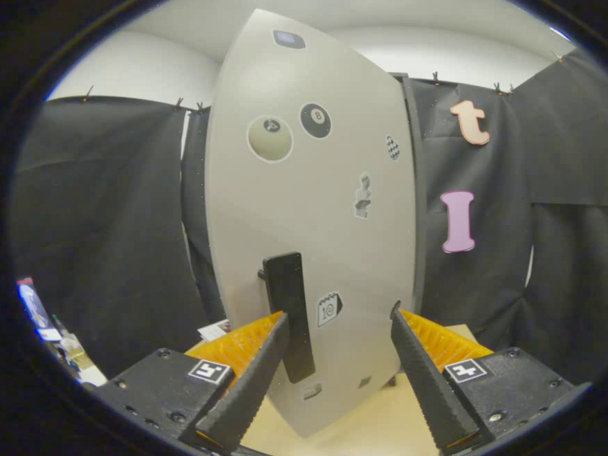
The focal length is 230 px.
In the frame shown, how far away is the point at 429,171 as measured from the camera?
870mm

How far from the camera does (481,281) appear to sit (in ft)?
2.707

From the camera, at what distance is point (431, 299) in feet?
3.033

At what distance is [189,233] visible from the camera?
1146 millimetres

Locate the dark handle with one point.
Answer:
(288, 280)

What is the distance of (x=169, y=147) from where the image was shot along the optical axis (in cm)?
105.8

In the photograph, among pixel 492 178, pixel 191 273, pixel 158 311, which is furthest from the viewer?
pixel 191 273

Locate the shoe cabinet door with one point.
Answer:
(307, 204)

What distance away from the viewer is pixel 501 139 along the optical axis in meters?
0.705

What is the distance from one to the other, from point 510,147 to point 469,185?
37.1 cm

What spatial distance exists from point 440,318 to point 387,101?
113.4cm

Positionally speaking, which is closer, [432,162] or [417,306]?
[417,306]

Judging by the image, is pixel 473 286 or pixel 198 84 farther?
pixel 198 84

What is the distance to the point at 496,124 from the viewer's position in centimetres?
70.0

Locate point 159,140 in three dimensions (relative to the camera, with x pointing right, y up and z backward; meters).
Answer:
(-0.841, 0.561, -1.000)

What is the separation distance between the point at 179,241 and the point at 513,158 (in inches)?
70.80

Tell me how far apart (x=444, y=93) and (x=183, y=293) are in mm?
1836

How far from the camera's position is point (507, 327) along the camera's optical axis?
76.3 centimetres

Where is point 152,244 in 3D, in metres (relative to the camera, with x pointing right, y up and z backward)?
(-0.793, -0.089, -0.984)
